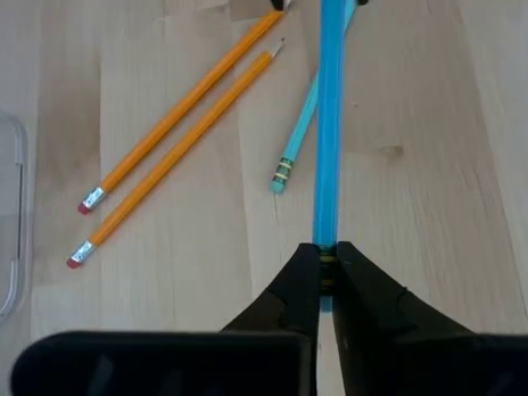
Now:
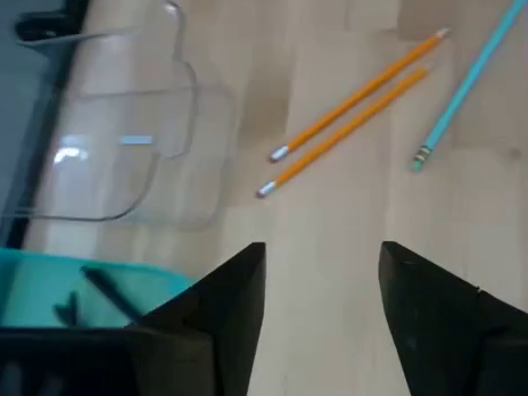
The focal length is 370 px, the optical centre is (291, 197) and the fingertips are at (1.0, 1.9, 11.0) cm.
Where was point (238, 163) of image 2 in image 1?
[41, 219]
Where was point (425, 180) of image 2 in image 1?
[291, 201]
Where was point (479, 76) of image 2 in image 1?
[338, 56]
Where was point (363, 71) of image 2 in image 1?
[192, 66]
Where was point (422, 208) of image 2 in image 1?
[294, 241]
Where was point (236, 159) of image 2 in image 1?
[36, 215]
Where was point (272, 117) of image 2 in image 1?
[79, 146]
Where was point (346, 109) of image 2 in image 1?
[174, 124]
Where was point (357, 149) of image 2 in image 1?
[199, 174]
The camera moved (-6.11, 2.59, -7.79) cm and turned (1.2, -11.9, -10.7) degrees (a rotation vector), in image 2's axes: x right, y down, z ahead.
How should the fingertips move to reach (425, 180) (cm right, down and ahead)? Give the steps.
In image 1: (291, 201)
Lens distortion: small
Without the rotation = (291, 201) rotated by (-1.2, 11.9, 10.7) degrees = (367, 216)
Disparity in x = 367 − 425 = -58 px
Pixels from centre = 367 − 291 = 76 px
Depth = (focal length × move right − pixels from centre × move ahead) ÷ disparity = (370 × (-6.11) − 76 × (-7.79)) ÷ (-58) = (-2260.7 − (-592.04)) ÷ (-58) = -1668.66 ÷ (-58) = 28.8 cm
Right of the camera = (x − centre x) × depth ÷ focal length = (425 − 291) × 28.8 ÷ 370 = 10.4 cm
Down from the camera = (y − centre y) × depth ÷ focal length = (180 − 197) × 28.8 ÷ 370 = -1.3 cm
From the fingertips = (right, down, depth) − fingertips = (10.4, -1.3, 28.8) − (1.0, 1.9, 11.0) = (9.4, -3.2, 17.8) cm
If I closed now, would that point be between the fingertips? no
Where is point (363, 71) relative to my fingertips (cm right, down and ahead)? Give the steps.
In image 1: (192, 66)
Lens distortion: small
Without the rotation = (192, 66) rotated by (-1.2, 11.9, 10.7) degrees = (295, 69)
Disparity in x = 295 − 363 = -68 px
Pixels from centre = 295 − 291 = 4 px
Depth = (focal length × move right − pixels from centre × move ahead) ÷ disparity = (370 × (-6.11) − 4 × (-7.79)) ÷ (-68) = (-2260.7 − (-31.16)) ÷ (-68) = -2229.54 ÷ (-68) = 32.8 cm
Right of the camera = (x − centre x) × depth ÷ focal length = (363 − 291) × 32.8 ÷ 370 = 6.4 cm
Down from the camera = (y − centre y) × depth ÷ focal length = (71 − 197) × 32.8 ÷ 370 = -11.2 cm
From the fingertips = (right, down, depth) − fingertips = (6.4, -11.2, 32.8) − (1.0, 1.9, 11.0) = (5.4, -13.1, 21.8) cm
If I closed now, would that point be between the fingertips? no
